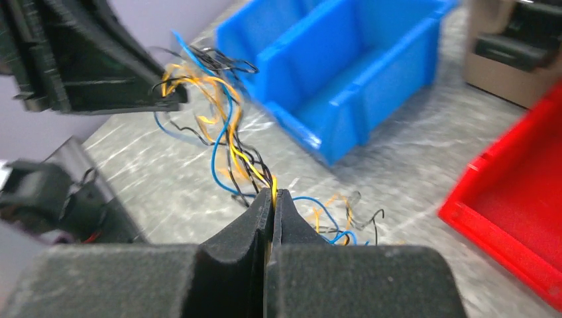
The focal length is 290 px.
farther from lens, the spot at [256, 303] or the spot at [377, 93] = the spot at [377, 93]
depth of the spot at [109, 75] = 0.206 m
greater camera distance (the spot at [346, 164], the spot at [442, 220]) = the spot at [346, 164]
the spot at [144, 209] distance from the spot at [377, 93] = 0.409 m
camera-to-spot at [144, 209] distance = 0.482 m
measured depth of the spot at [354, 88] = 0.317 m
the spot at [256, 303] distance from the spot at [442, 220] = 0.318 m
